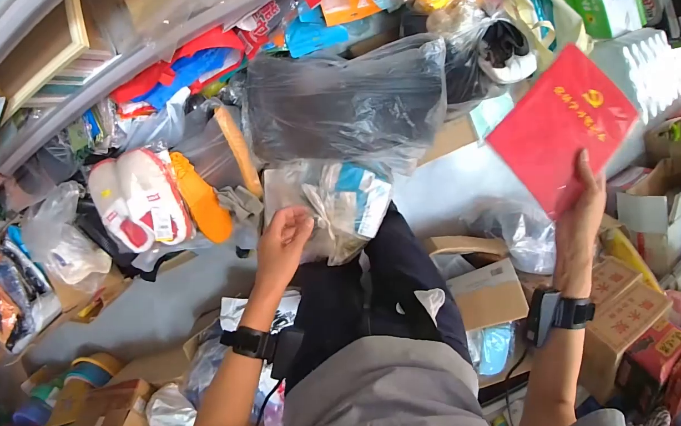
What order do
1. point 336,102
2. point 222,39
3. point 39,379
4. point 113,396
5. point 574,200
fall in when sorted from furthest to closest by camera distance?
point 39,379 > point 113,396 > point 336,102 > point 222,39 > point 574,200

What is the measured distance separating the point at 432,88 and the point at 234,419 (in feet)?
2.193

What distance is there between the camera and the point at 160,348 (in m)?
1.311

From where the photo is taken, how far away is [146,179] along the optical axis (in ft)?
2.161

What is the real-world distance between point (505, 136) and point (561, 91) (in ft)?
0.361

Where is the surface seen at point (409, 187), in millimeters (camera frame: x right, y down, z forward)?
(271, -98, 1315)

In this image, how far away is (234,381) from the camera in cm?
36.6

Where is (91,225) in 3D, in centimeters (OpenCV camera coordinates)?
(-63.4, 3.7, 70.7)

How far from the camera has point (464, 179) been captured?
1290 mm

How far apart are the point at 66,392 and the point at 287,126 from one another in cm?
159.1

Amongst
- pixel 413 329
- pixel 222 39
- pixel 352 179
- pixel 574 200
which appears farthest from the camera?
pixel 352 179

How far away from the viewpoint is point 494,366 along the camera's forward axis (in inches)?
32.53

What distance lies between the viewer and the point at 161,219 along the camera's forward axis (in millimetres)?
701

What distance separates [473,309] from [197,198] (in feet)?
2.377

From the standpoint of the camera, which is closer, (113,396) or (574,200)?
(574,200)

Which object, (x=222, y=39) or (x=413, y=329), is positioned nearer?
(x=413, y=329)

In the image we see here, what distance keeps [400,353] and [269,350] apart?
167mm

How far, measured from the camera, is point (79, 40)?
1.019 ft

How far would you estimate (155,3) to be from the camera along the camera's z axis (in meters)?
0.356

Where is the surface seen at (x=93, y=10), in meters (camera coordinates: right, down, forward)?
(-0.426, -0.375, 0.413)

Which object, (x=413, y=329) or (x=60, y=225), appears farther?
(x=60, y=225)

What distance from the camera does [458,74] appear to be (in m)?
0.722

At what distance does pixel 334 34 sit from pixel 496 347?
912 millimetres
